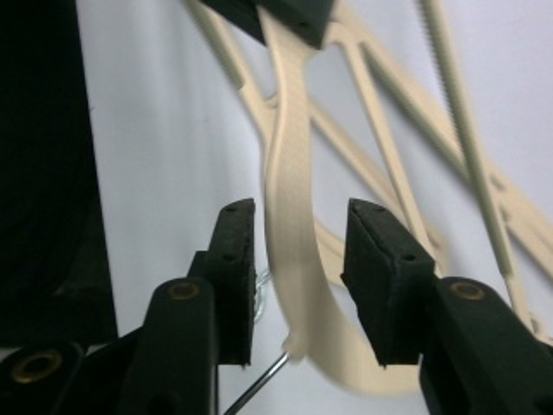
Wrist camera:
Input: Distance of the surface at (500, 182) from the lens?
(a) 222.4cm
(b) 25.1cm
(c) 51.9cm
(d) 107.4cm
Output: b
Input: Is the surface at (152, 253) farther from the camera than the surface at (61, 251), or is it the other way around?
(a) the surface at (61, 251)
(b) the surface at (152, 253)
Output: a
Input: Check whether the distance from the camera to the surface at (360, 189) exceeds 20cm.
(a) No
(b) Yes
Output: b
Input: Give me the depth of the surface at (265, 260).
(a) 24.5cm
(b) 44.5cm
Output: a
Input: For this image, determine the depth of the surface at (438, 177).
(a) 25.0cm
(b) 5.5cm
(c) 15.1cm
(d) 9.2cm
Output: a
